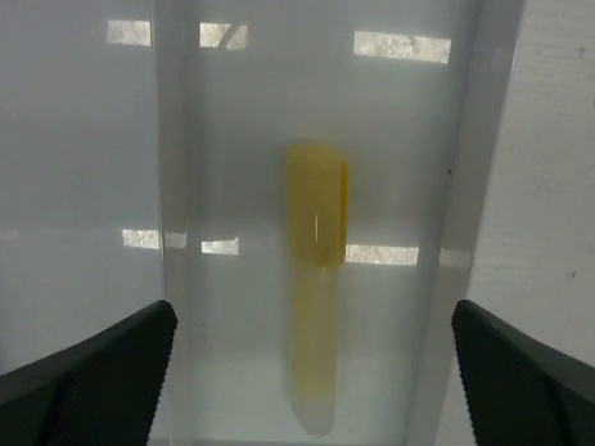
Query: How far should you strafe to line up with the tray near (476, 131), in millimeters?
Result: That's 60mm right.
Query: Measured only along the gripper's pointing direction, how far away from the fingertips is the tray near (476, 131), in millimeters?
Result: Around 73mm to go.
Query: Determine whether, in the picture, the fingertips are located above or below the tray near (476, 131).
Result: In the picture, the fingertips are below the tray near (476, 131).
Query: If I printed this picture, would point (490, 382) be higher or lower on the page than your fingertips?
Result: In the picture, point (490, 382) appears lower than the fingertips.
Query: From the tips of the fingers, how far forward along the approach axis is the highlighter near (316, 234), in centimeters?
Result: Close to 4.3cm.
